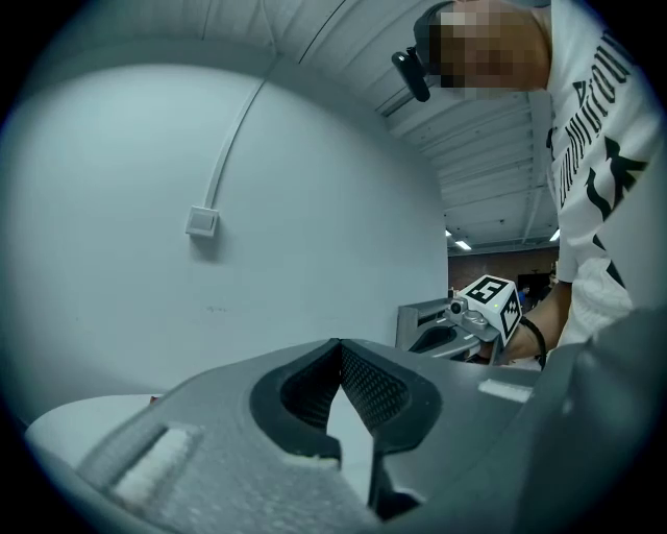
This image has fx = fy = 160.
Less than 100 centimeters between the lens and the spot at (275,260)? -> Yep.
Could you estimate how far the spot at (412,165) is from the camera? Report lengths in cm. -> 123.0 centimeters.
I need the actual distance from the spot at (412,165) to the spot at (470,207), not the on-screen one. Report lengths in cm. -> 234.0 centimeters.
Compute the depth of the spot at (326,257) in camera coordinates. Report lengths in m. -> 0.682 meters.
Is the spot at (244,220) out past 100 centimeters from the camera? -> Nope.
